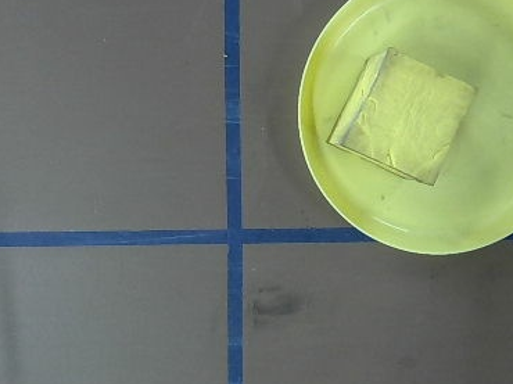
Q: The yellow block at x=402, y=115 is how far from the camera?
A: Approximately 376 millimeters.
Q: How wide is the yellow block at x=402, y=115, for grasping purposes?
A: Approximately 64 millimeters.
